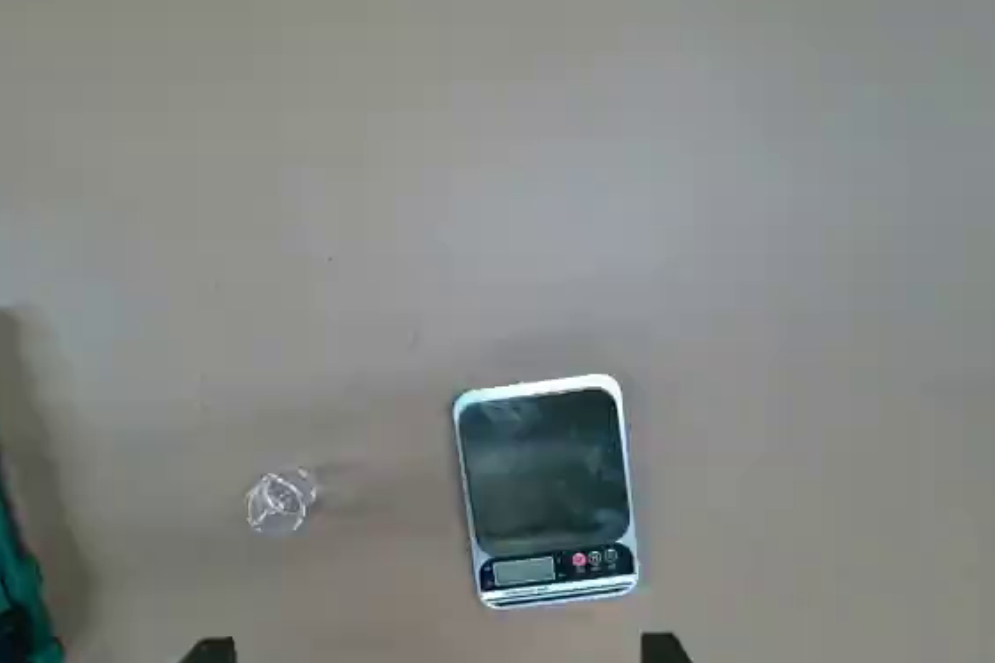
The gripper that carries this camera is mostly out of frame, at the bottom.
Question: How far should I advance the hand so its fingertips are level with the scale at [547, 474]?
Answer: 43.6 centimeters

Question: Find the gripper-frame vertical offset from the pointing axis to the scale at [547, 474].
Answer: 6.2 centimeters down

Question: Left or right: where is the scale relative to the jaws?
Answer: right

